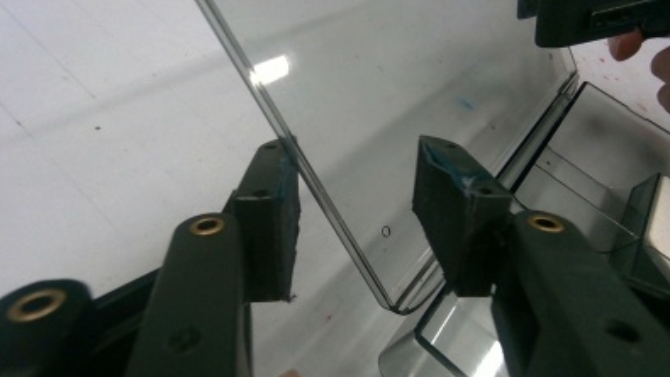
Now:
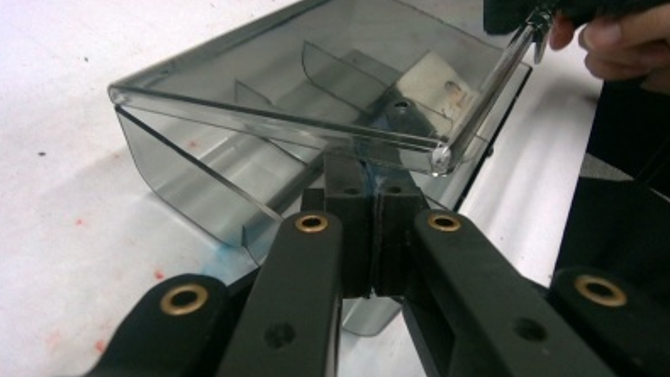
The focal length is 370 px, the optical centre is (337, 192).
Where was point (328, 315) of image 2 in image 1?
on the gripper
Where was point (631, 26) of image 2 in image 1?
out of view
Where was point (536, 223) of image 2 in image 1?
out of view
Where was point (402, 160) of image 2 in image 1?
moved
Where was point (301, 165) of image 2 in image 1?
hidden
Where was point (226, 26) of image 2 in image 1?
[400, 102]
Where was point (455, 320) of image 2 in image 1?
on the gripper
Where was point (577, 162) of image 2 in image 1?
out of view
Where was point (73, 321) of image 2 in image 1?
out of view
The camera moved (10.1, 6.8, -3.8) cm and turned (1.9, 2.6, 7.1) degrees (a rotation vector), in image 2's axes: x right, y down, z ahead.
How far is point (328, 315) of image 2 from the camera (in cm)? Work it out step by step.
Match in image 1: it moves with the camera, so can't triangulate
Depth by eye ≈ 5.5 cm
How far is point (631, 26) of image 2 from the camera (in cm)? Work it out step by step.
Match in image 1: out of view, so can't triangulate
Depth by eye ≈ 21.2 cm
